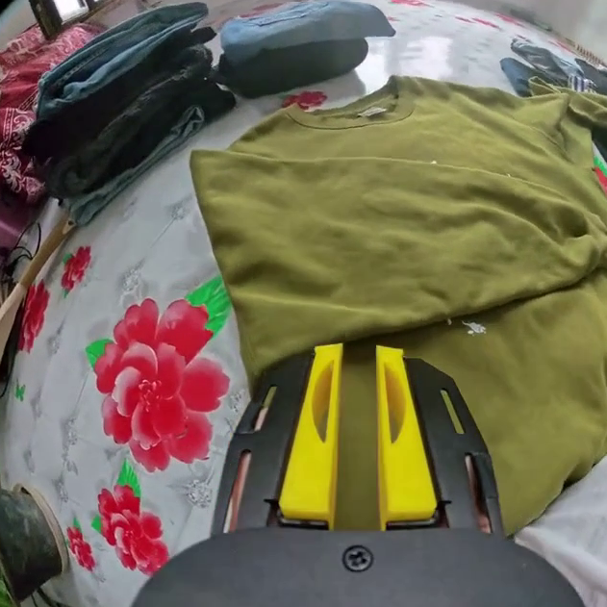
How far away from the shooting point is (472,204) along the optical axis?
1.120ft

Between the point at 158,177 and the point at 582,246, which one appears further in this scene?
the point at 158,177

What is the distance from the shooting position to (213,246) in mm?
367

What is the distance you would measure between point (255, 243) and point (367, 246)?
0.477 feet

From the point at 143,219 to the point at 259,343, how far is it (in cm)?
38.0

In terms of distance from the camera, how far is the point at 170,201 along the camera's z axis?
1.566 feet

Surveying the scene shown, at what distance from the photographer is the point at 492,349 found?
26.7 cm

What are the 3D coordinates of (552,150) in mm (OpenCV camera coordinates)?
(486, -357, 358)

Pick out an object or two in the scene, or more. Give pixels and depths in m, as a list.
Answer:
- ribbed round collar [360,110]: 0.474 m
- bean green long sleeve [437,234]: 0.341 m
- bed [139,264]: 0.438 m

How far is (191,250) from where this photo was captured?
1.386 feet

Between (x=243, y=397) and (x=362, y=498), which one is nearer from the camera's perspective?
(x=362, y=498)

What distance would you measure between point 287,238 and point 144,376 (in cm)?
28.7

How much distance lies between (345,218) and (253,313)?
17.9 centimetres

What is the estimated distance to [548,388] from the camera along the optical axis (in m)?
0.225

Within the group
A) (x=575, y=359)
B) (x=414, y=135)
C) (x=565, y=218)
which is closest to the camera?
(x=575, y=359)

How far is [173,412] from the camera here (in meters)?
0.342

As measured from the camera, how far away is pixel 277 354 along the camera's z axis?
0.286 meters

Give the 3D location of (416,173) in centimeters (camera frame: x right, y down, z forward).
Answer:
(16.8, -21.4, 38.4)
